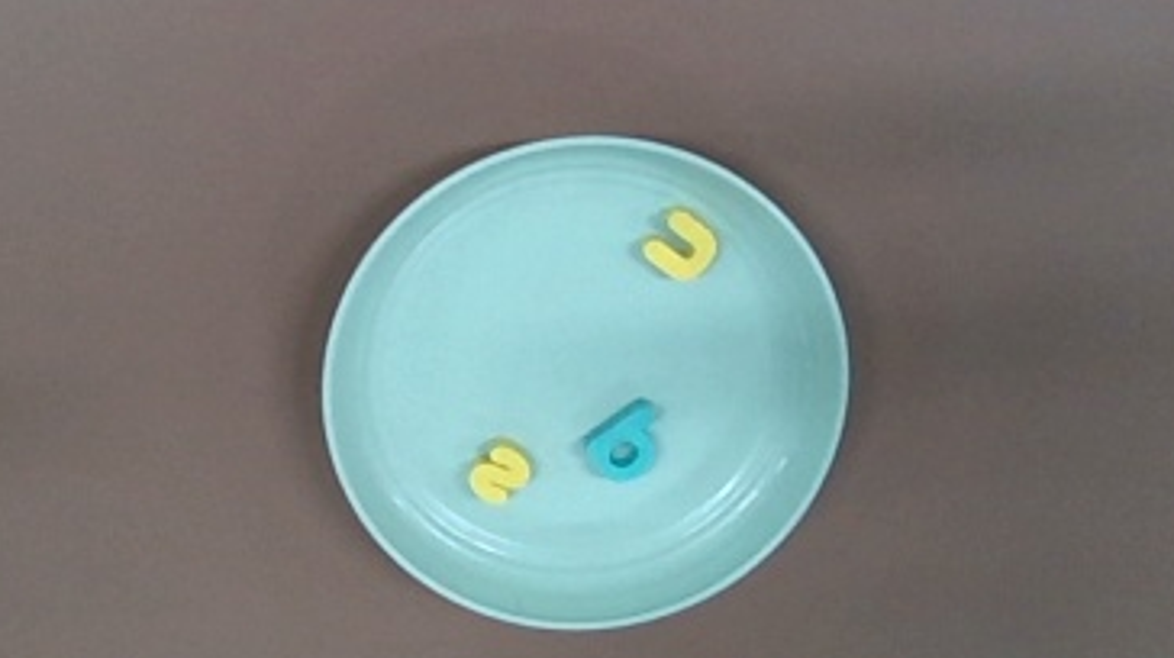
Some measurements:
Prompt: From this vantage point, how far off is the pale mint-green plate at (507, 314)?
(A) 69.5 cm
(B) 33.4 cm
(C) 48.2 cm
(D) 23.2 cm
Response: C

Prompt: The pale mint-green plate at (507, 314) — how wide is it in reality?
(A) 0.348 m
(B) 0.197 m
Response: B

